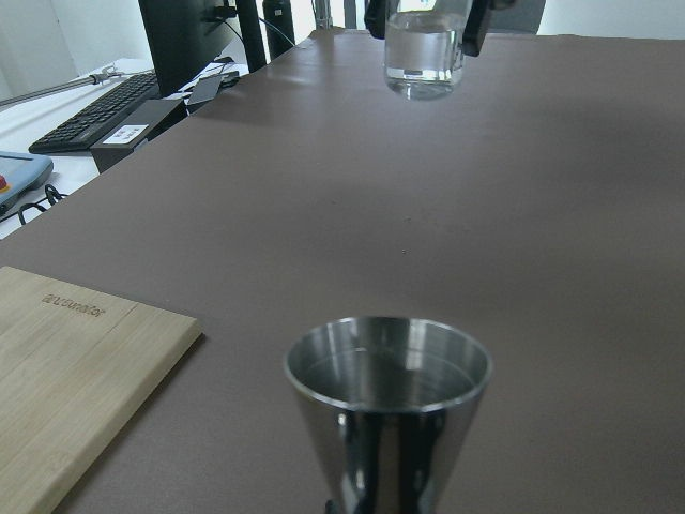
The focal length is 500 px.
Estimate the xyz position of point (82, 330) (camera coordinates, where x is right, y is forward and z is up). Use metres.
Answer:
(-0.220, 0.420, -0.060)

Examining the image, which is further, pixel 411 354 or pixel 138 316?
pixel 138 316

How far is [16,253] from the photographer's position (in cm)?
54.6

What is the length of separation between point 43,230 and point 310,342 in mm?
553

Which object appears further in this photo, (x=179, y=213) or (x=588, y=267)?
(x=179, y=213)

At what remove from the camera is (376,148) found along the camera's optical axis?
27.55 inches

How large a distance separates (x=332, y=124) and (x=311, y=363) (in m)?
0.68

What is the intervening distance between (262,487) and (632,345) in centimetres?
30.0

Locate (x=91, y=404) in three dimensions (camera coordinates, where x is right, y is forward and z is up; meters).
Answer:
(-0.182, 0.359, -0.104)

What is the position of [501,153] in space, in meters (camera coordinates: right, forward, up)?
(0.211, 0.665, 0.142)

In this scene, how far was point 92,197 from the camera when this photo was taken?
0.64m

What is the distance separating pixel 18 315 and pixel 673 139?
0.79 metres

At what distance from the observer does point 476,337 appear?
40.8 cm

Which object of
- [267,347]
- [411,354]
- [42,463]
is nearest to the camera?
[411,354]

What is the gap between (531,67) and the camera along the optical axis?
3.051 feet

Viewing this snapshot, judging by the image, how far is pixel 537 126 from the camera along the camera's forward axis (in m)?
0.72

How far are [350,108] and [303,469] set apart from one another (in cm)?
63.3

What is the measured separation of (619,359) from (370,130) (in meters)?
0.49

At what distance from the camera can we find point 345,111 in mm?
815

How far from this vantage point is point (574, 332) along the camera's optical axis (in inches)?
16.02

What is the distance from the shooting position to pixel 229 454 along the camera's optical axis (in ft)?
1.11

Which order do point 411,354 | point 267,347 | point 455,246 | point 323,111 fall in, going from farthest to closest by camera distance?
point 323,111
point 455,246
point 267,347
point 411,354

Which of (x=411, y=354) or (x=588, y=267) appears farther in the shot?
(x=588, y=267)
